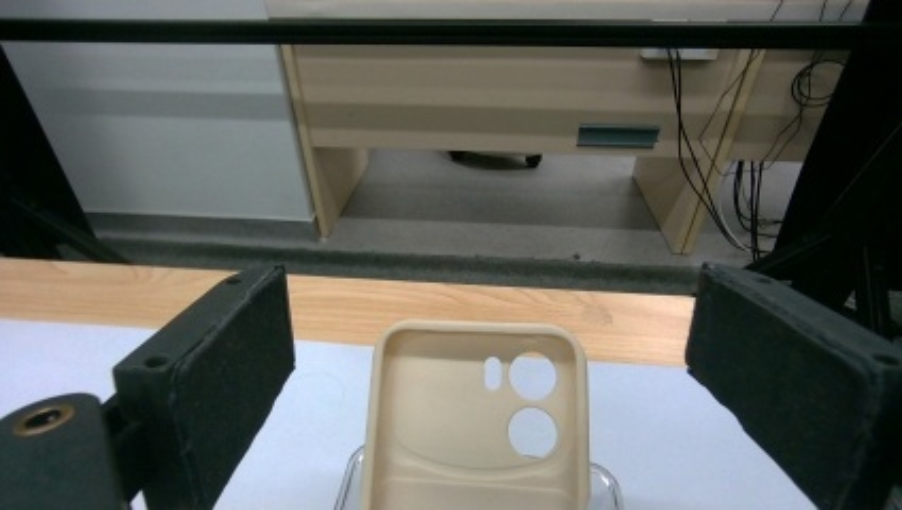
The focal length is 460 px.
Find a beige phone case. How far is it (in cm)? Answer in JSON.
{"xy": [475, 421], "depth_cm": 17.8}
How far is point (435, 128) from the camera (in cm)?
132.1
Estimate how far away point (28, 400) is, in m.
0.286
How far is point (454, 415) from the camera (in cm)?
17.8
